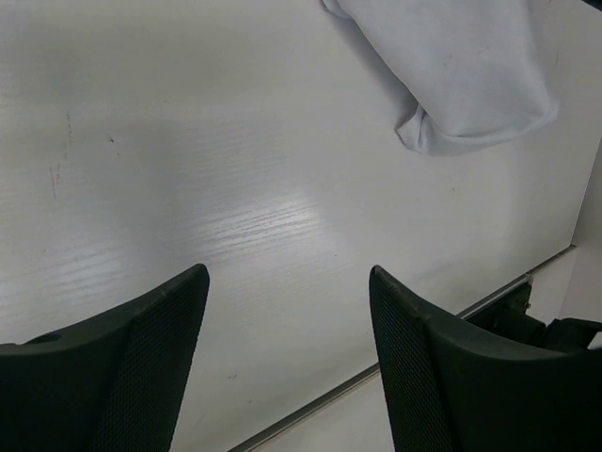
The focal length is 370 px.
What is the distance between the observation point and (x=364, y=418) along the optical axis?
45.2 centimetres

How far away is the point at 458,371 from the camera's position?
2.49 inches

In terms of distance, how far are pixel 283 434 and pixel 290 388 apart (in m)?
0.049

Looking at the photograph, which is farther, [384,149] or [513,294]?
[513,294]

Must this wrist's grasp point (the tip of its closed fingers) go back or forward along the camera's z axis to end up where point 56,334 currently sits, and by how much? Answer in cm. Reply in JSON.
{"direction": "back", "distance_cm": 6.9}

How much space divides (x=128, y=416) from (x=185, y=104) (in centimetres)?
18.8

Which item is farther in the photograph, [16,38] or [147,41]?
[147,41]

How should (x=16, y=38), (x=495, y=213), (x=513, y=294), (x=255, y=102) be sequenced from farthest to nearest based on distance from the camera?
(x=513, y=294) > (x=495, y=213) > (x=255, y=102) > (x=16, y=38)

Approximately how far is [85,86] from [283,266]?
187mm

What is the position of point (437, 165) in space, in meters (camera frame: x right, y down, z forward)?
(0.145, -0.068, 0.389)

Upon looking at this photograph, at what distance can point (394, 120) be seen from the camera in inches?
13.07

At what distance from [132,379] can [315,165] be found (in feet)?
0.769

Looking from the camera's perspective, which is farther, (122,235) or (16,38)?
(122,235)

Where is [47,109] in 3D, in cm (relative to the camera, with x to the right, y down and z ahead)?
(-12.9, -6.1, 18.6)

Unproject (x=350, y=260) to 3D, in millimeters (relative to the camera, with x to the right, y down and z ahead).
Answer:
(47, 30, 356)

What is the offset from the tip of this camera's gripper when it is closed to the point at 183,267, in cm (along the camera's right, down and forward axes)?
(-7.6, 1.0, 10.8)

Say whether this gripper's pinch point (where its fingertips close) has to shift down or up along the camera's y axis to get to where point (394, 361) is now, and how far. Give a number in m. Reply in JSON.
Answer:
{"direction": "down", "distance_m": 0.021}

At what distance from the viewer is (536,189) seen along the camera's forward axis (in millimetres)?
551

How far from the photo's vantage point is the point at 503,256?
0.556 m

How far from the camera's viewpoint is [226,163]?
252mm

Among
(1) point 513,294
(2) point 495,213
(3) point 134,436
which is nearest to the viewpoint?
(3) point 134,436

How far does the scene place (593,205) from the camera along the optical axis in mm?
682

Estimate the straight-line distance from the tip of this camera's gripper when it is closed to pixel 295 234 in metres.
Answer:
0.158

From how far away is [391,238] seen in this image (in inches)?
15.06

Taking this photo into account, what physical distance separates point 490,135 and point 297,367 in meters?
0.272

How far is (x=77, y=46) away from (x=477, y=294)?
0.549m

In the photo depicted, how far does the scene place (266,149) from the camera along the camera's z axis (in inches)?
10.49
